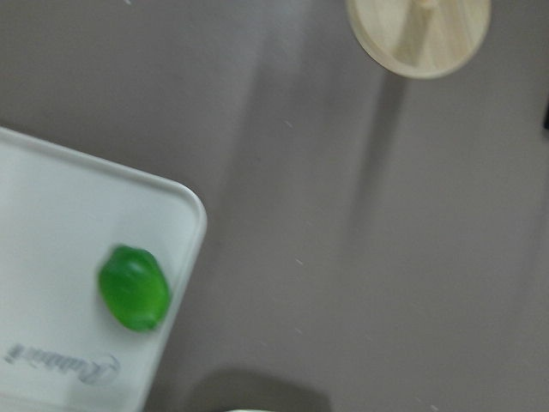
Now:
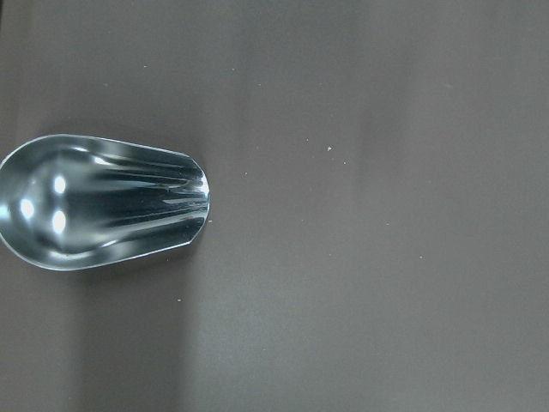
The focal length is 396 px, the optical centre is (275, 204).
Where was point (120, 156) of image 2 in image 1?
out of view
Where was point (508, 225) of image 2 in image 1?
out of view
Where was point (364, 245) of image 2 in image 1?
out of view
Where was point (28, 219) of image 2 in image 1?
out of view
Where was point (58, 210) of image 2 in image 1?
out of view
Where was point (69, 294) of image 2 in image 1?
out of view
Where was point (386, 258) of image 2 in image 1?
out of view
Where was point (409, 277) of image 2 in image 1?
out of view
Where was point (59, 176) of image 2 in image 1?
out of view
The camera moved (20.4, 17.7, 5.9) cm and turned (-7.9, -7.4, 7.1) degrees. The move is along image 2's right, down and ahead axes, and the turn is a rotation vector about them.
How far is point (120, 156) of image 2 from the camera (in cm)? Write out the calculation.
Match in image 1: out of view, so can't triangulate
Estimated depth ≈ 29.7 cm
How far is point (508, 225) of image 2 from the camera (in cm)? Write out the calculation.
Match in image 1: out of view, so can't triangulate
Estimated depth ≈ 33.5 cm
